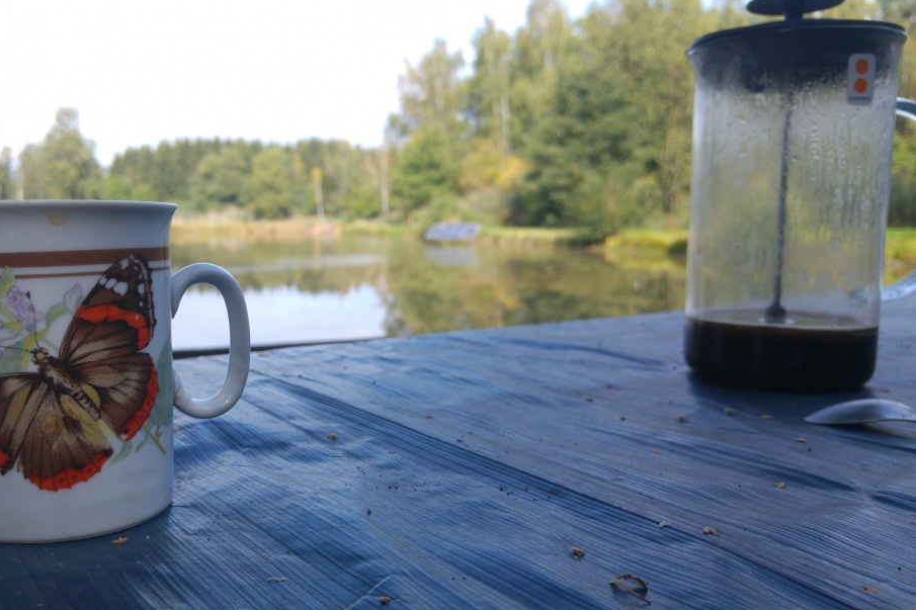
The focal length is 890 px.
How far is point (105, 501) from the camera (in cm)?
26.3
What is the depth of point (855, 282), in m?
0.45
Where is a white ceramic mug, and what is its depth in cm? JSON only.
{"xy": [63, 363], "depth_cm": 25.5}
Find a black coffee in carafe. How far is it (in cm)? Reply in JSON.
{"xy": [780, 354], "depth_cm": 43.6}
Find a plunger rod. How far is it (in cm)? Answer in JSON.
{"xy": [781, 215], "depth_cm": 45.2}
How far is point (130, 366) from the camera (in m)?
0.27
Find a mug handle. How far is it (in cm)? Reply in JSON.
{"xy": [234, 333], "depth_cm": 29.6}
